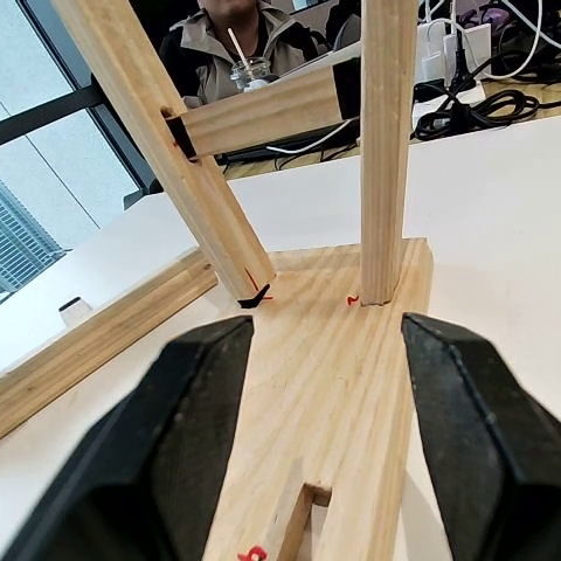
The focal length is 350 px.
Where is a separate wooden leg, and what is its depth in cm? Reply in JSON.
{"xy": [388, 34], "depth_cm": 13.7}
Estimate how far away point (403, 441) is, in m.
0.160
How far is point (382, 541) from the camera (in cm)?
12.8
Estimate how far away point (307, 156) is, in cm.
57.4
